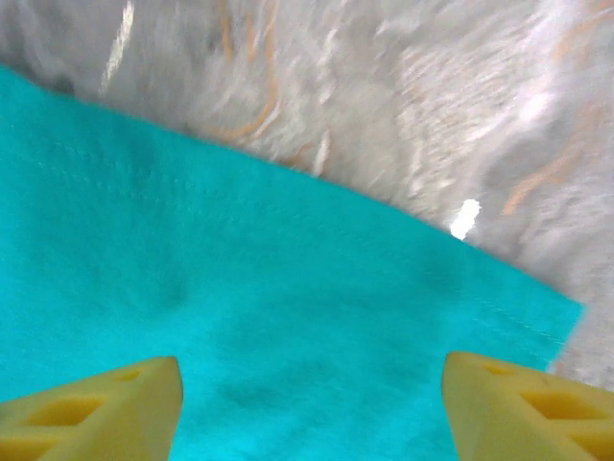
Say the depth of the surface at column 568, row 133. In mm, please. 106 millimeters
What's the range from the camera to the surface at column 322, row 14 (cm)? 9.9 centimeters
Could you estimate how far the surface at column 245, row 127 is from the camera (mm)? 106 millimeters
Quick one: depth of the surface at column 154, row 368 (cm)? 8.3 centimeters
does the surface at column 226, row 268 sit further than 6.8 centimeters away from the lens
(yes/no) yes
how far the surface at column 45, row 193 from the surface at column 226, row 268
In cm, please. 5.7 centimeters
